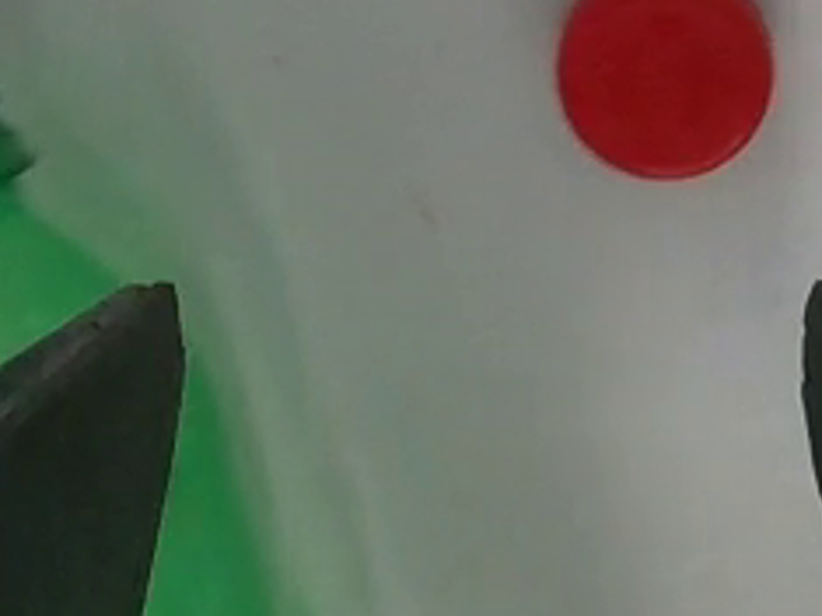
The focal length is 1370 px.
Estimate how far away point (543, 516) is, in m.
0.237
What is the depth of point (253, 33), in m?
0.217
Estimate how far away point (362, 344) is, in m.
0.231
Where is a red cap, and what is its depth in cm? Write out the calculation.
Location: (666, 68)
Edges: (557, 68), (774, 68)
Size in pixels = 774 - 557 = 217 px
Physical size ≈ 3.2 cm
Distance = focal length * physical size / size in pixels = 1370 * 3.2 / 217 = 20.2 cm
